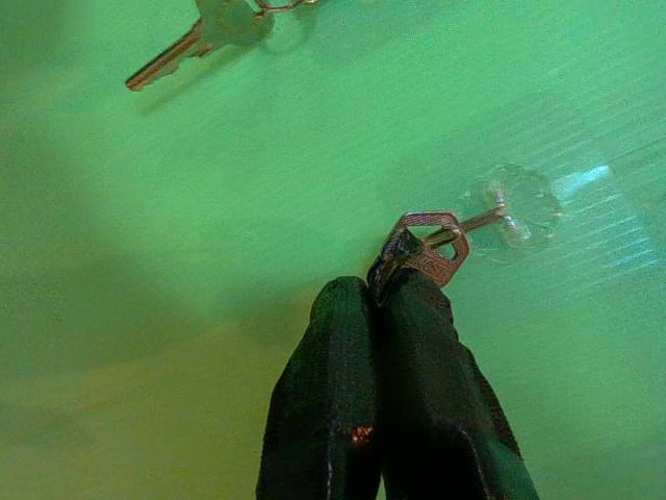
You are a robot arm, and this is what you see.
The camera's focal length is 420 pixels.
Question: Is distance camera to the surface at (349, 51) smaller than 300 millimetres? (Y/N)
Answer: Y

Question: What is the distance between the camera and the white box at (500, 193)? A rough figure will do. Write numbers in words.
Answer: no white box in this image

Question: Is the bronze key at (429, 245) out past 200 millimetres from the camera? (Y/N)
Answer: N

